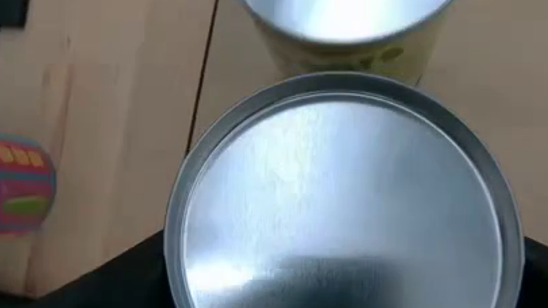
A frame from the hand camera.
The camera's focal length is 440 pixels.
- From the camera, how far is the spot at column 127, row 289?
- From the viewpoint of this photo, the spot at column 127, row 289 is 6.9 cm away.
- Say which is nearer to the lens: the spot at column 169, row 258 or the spot at column 313, row 8.
- Looking at the spot at column 169, row 258 and the spot at column 313, row 8, what sits nearer the lens is the spot at column 169, row 258.
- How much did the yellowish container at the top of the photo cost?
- Can't tell from the photo.
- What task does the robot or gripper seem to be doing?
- It seems to be picking up or moving a round, metal-topped can.
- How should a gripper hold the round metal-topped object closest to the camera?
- Grip it evenly on opposite sides and keep it level, without squeezing hard enough to dent it.
